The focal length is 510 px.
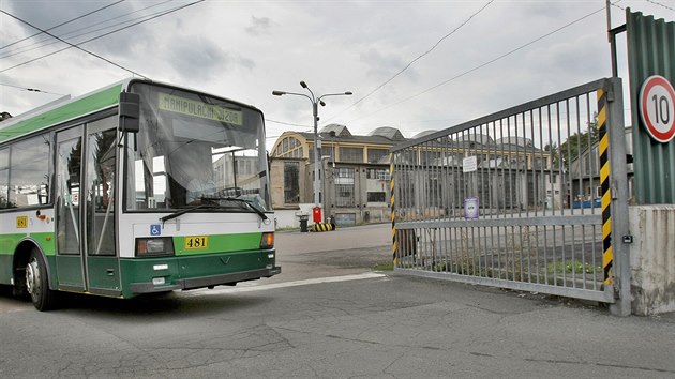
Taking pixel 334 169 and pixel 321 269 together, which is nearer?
pixel 321 269

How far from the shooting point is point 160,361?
190 inches

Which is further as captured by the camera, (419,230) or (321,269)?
(321,269)

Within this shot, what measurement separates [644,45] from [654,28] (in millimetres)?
343

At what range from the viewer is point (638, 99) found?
6.18 metres

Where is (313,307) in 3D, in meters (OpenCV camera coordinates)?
(-0.34, 1.68, 7.23)

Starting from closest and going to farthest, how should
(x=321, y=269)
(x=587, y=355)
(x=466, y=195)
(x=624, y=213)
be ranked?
(x=587, y=355) → (x=624, y=213) → (x=466, y=195) → (x=321, y=269)

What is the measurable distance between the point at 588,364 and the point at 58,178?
7239mm

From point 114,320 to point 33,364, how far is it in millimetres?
2025

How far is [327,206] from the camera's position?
59.2 meters

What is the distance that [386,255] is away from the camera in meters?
15.1

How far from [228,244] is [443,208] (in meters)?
3.97

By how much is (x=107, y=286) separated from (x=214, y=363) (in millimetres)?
2593

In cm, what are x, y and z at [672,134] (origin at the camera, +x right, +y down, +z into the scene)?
(424, -70, 646)

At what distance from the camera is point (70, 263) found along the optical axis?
7.14 m

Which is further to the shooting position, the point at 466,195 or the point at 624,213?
the point at 466,195

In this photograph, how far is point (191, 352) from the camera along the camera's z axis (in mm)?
5094

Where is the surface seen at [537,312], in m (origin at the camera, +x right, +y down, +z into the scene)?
(2.52, 1.55, 6.45)

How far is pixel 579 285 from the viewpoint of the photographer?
22.7ft

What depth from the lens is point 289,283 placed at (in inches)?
388

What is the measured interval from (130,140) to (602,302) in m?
6.19

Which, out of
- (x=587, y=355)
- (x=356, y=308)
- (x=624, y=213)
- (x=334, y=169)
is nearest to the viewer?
(x=587, y=355)

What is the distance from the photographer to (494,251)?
801 cm
